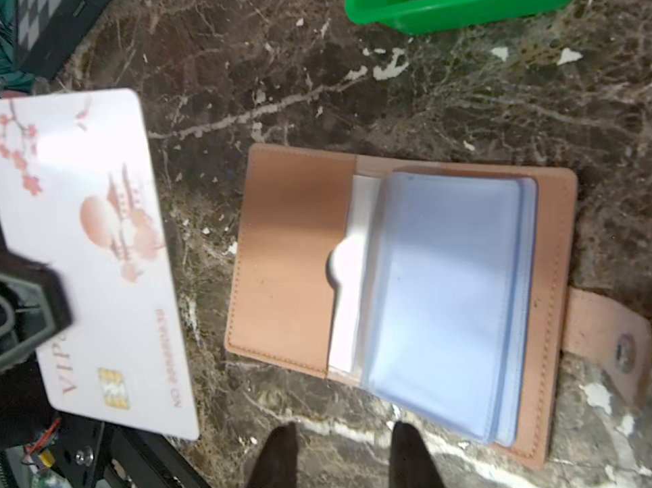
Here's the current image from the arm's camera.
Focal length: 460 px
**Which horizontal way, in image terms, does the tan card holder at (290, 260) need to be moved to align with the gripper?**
right

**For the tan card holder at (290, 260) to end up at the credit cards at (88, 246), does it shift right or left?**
left

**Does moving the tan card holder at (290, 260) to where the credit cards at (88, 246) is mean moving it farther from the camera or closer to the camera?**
closer

